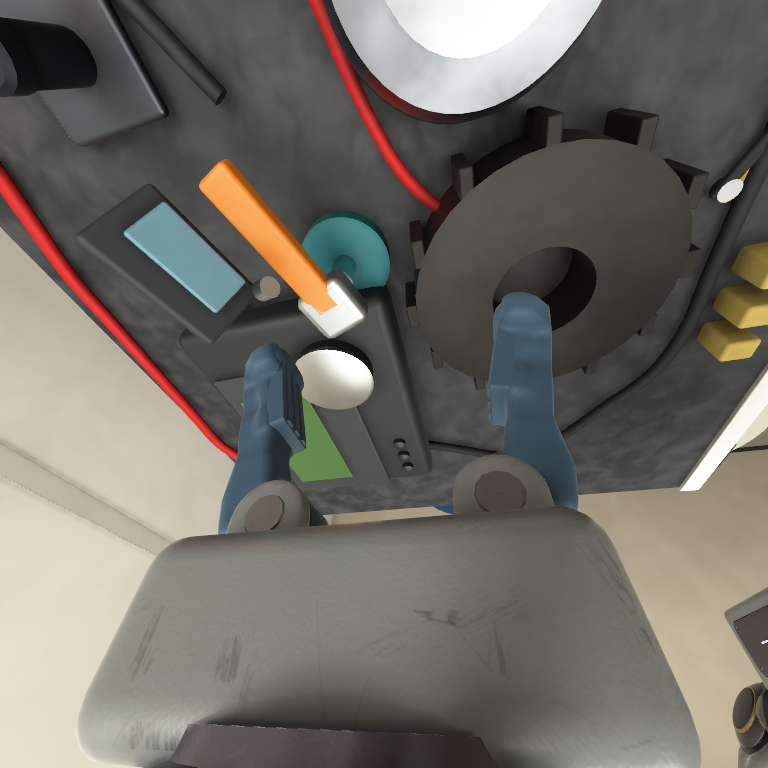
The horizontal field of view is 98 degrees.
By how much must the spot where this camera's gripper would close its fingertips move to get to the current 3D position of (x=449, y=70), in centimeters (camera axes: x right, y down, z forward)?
(4.1, -19.1, 9.4)

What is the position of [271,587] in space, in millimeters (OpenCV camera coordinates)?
(-16, 29, 46)

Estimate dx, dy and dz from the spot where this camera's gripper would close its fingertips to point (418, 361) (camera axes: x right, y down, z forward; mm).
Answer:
(49, -18, 368)

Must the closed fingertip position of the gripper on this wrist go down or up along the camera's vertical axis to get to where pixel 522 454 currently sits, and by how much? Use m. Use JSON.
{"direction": "down", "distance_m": 0.030}

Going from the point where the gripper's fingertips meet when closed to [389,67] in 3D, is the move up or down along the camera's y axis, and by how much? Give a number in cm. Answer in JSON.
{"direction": "up", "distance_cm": 19.4}

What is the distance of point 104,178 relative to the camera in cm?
33.7

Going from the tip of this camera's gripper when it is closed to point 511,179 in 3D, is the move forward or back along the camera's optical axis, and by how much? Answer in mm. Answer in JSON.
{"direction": "forward", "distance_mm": 150}

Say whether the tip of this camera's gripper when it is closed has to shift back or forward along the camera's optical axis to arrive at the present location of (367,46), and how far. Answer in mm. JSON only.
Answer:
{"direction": "forward", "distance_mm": 90}

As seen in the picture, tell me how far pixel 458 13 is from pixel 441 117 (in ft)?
0.172

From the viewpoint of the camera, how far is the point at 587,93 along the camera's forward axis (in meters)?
0.280

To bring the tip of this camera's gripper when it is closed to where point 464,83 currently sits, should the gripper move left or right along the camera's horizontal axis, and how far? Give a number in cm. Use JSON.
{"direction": "right", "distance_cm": 5.2}

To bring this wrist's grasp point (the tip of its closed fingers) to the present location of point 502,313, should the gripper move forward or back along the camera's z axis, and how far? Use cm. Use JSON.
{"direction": "back", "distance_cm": 2.0}

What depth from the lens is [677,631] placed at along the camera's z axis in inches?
59.44

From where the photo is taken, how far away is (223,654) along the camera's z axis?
0.137ft

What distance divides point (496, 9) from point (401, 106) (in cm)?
7.4

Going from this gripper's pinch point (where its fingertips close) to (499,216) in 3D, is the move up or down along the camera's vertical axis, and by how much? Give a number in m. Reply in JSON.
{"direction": "up", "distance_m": 0.132}

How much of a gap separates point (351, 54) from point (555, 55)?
0.133 meters

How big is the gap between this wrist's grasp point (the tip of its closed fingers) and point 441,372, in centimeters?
39.1

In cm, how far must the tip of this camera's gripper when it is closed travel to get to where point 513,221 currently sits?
24.0

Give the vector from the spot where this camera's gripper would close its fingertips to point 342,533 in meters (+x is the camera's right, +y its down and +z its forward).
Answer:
(-0.008, 0.038, -0.072)
